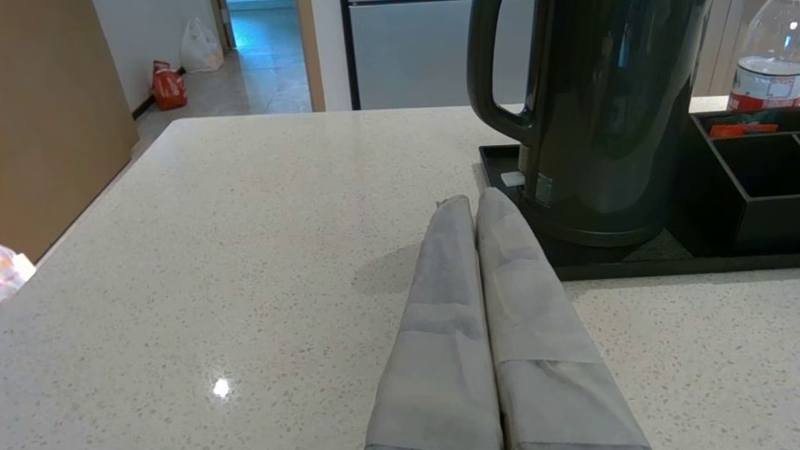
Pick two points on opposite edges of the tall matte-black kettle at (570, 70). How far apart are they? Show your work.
Real size ≈ 18.2 cm
Opposite edges: (469, 48), (689, 97)
Size in the image = √((689 - 469)² + (97 - 48)²) = 225 px
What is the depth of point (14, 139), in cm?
201.3
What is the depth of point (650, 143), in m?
0.462
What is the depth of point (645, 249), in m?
0.507
